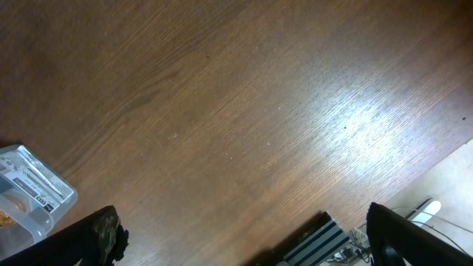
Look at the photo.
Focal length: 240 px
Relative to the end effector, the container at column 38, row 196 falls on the left.
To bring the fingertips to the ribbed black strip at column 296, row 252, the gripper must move four inches to the right, eleven inches down and eight inches forward.
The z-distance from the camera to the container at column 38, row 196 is eleven inches.
